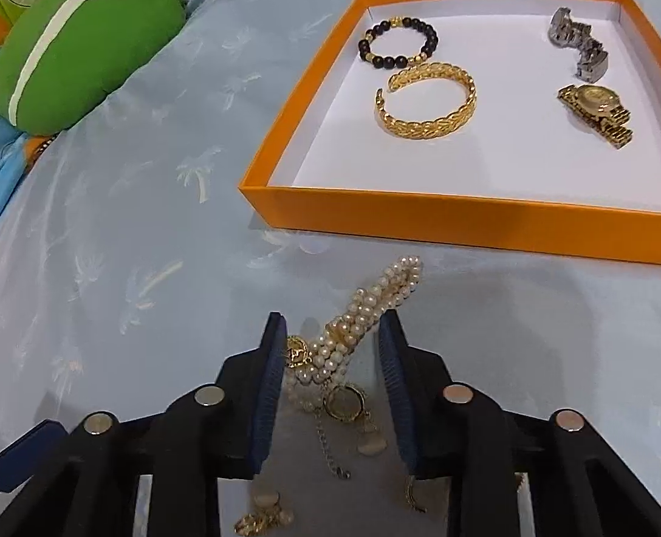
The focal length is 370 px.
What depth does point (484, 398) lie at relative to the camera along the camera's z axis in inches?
3.03

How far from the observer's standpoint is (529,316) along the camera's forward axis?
120 mm

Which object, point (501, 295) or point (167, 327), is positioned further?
point (167, 327)

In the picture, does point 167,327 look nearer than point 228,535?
No

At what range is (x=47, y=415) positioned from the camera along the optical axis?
18.0 centimetres

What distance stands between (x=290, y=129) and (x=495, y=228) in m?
0.12

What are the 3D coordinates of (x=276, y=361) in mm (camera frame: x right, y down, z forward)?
(-15, 27, 105)

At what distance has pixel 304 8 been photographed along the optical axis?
0.986 feet

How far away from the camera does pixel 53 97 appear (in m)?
0.40

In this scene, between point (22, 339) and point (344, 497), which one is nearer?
point (344, 497)

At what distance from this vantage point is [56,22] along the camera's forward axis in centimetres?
36.6

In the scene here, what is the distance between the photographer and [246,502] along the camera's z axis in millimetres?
123

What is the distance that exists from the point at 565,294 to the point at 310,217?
10.9 centimetres

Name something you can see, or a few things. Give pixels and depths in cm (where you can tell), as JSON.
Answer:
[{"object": "chain", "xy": [323, 436]}, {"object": "pearl bracelet", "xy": [368, 316]}, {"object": "orange tray", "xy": [483, 222], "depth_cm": 12.3}, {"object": "gold bangle", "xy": [427, 100]}, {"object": "green cushion", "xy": [82, 42], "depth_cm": 38.5}, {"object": "silver watch", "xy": [578, 44], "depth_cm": 16.7}]

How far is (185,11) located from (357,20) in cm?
41.1

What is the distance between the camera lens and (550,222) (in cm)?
11.0

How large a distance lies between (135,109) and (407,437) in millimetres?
411

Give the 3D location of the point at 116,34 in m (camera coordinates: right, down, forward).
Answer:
(-0.311, -0.326, 0.399)
